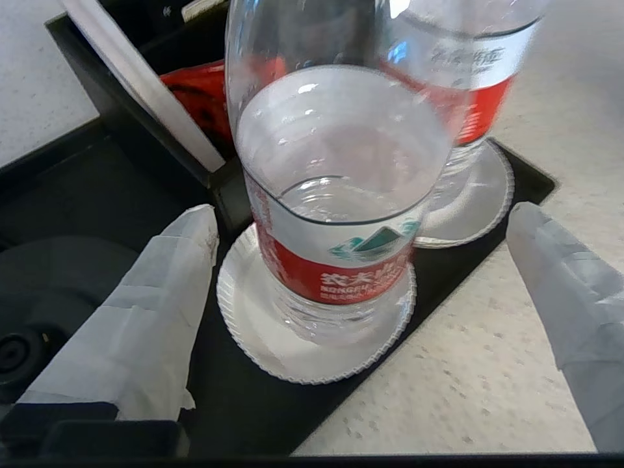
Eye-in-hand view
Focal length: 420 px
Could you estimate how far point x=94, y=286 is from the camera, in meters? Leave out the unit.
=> 0.216
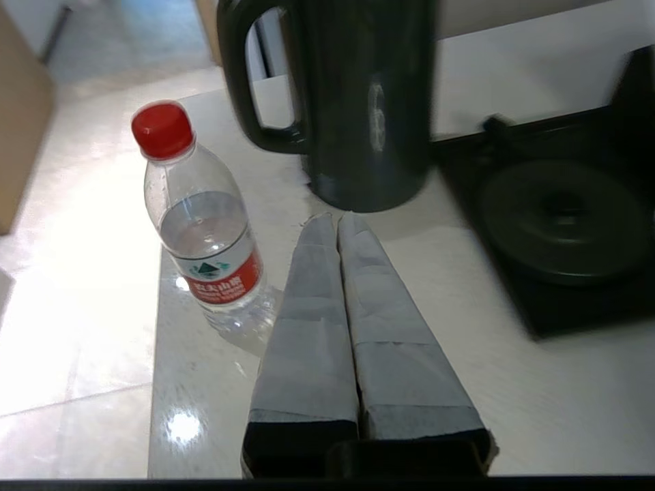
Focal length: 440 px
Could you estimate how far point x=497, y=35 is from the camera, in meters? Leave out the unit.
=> 0.651
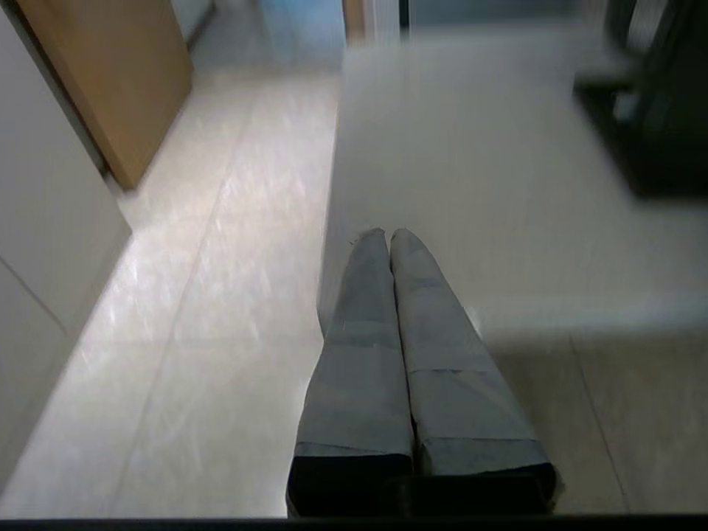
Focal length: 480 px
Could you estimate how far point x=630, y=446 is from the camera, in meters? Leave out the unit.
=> 1.130
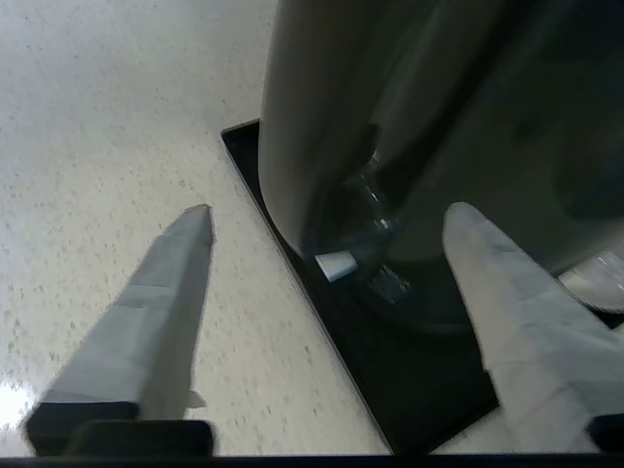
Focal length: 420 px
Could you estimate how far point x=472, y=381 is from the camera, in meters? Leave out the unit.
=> 0.256
